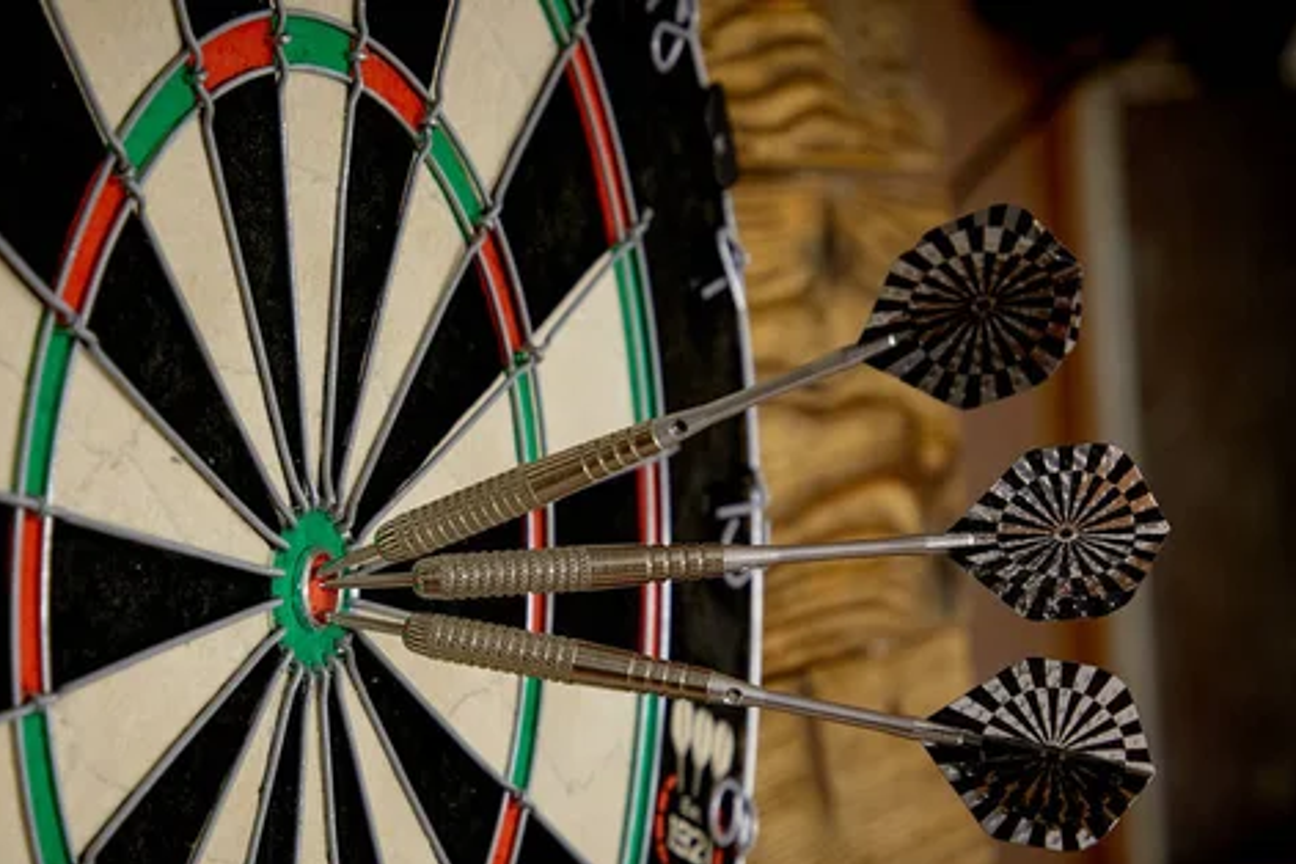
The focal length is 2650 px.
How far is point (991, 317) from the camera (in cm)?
50.5
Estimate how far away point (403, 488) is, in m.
0.529
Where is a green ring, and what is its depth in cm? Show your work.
Position in the image: (290, 590)
Edges: (306, 513), (306, 667)
Size in the image = 667 - 513 = 154 px
Actual size: about 2.9 cm
Distance from the camera = focal length * actual size / size in the image = 2650 * 2.9 / 154 = 49.9 cm
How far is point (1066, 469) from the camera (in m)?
0.499
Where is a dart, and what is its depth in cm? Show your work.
Position in the image: (1005, 543)
Edges: (328, 584), (1162, 526)
Size in the image = sqrt((1162 - 328)^2 + (584 - 526)^2) = 836 px
Actual size: about 15.7 cm
Distance from the camera = focal length * actual size / size in the image = 2650 * 15.7 / 836 = 49.8 cm
